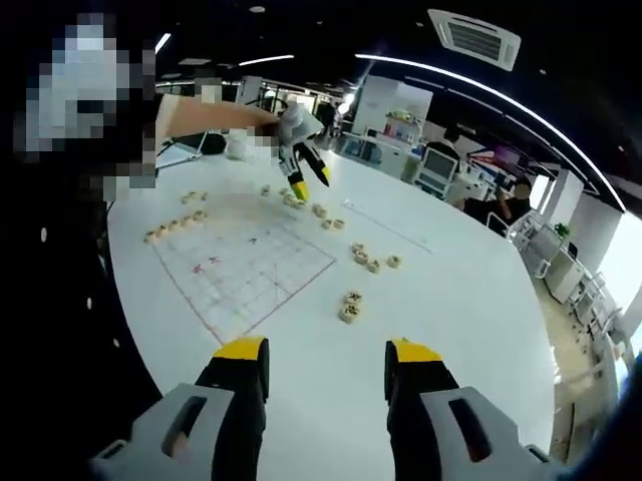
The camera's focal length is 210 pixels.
[request] What distance is the board at x=247, y=267 from the camera at?
[reply] around 0.32 meters
[request] Please compare the surface at x=418, y=129 and the surface at x=214, y=316 and say which is nearer to the camera.
[reply] the surface at x=214, y=316
[request] What's the 3D distance the board at x=247, y=267 to the surface at x=347, y=120?
[reply] around 5.20 meters
[request] Camera distance of the surface at x=489, y=148?
[reply] around 3.99 meters
[request] Need to know the nearer one: the surface at x=177, y=333 or the surface at x=347, y=120.
[reply] the surface at x=177, y=333
[request] Looking at this photo, what's the depth of the surface at x=424, y=174?
[reply] around 2.45 meters
